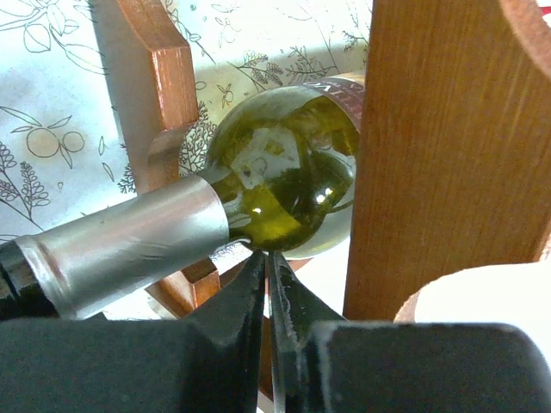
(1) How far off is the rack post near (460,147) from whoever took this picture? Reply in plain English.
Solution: 65 millimeters.
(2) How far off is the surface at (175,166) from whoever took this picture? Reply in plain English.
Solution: 159 millimeters.
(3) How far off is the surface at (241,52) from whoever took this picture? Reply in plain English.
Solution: 193 millimeters.
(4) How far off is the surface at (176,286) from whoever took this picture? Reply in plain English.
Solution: 174 millimeters.
